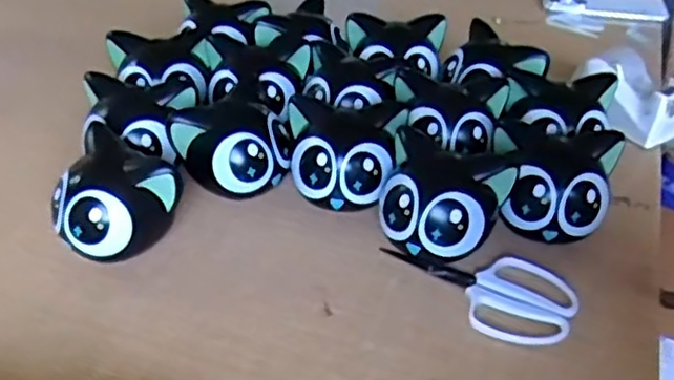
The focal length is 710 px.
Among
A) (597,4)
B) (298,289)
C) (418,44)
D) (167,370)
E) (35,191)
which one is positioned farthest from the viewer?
(597,4)

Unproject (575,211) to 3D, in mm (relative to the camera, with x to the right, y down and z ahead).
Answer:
(190, 17, 568)

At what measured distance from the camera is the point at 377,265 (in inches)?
23.14

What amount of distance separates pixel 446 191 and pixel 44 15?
671 millimetres

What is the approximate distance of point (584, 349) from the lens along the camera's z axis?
1.702 ft

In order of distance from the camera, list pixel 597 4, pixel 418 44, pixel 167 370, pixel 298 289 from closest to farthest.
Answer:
pixel 167 370
pixel 298 289
pixel 418 44
pixel 597 4

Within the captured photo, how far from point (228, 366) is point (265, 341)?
33 mm

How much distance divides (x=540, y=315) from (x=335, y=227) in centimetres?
18.7

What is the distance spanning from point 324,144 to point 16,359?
0.926 ft

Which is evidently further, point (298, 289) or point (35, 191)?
point (35, 191)

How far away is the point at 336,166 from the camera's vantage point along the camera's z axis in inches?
23.51

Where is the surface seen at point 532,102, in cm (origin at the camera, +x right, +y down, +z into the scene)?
(18.1, -8.1, 66.0)

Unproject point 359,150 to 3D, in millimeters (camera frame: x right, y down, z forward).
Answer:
(19, -33, 595)

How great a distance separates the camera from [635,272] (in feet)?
1.95

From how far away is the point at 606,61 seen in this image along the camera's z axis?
2.432 ft

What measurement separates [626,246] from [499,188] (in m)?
0.14

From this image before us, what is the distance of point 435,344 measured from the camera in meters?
0.52

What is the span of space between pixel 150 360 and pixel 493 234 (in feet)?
0.97

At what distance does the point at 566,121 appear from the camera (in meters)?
0.64

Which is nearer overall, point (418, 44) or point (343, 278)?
point (343, 278)

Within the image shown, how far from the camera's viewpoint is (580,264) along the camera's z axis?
581 millimetres

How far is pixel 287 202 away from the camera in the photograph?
2.108ft

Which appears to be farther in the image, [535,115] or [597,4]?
[597,4]
